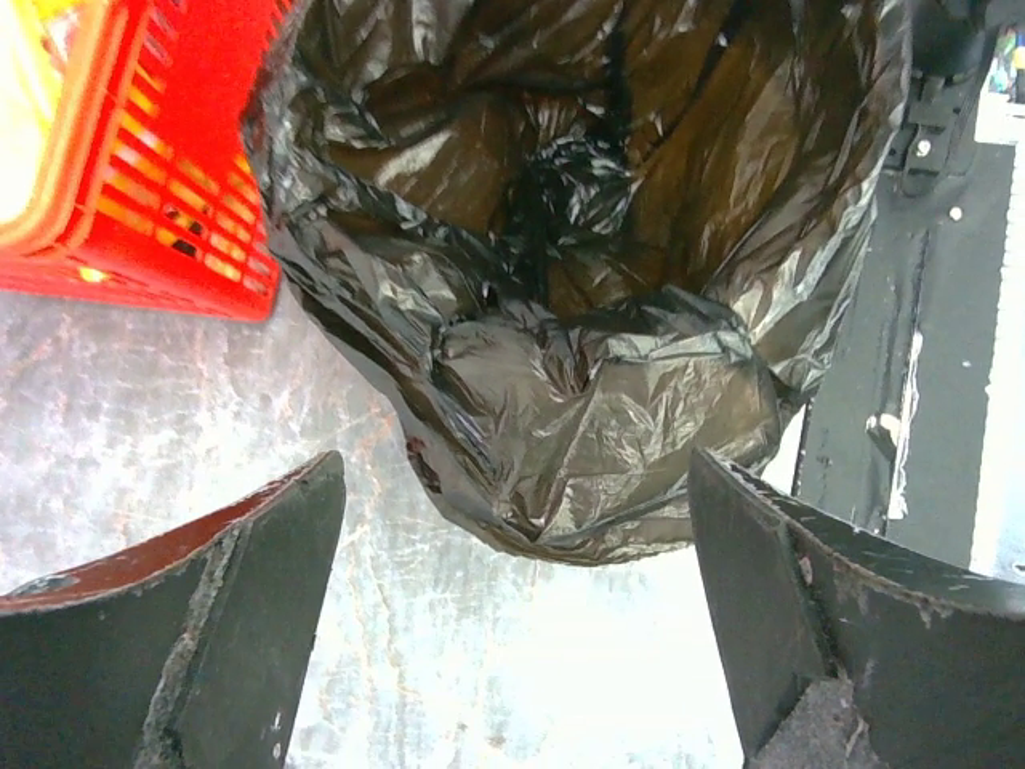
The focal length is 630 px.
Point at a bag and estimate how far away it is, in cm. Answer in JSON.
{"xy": [546, 148], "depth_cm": 42.1}
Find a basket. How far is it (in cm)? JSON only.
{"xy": [144, 217], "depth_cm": 34.1}
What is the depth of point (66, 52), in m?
0.279
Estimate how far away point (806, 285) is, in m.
0.213
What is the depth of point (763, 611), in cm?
10.3
